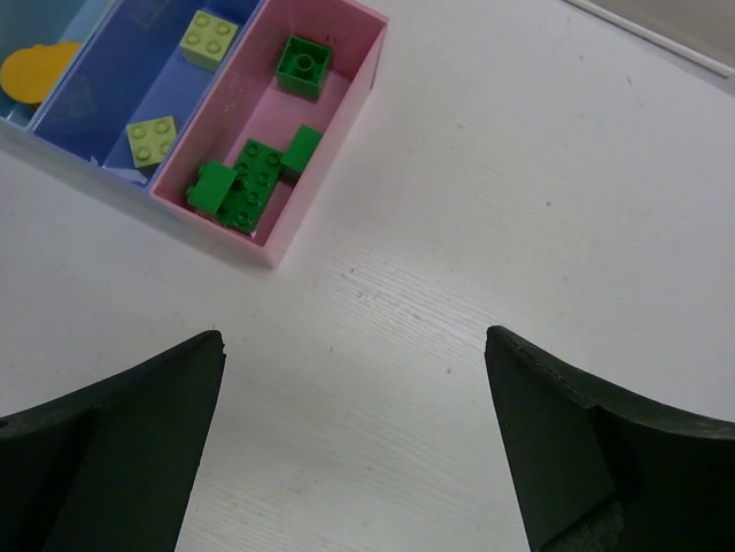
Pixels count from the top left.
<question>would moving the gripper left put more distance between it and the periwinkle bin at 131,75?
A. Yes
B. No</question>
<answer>B</answer>
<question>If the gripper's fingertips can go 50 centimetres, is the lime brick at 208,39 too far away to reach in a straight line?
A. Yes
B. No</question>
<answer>B</answer>
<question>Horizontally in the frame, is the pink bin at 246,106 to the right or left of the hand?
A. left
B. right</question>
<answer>A</answer>
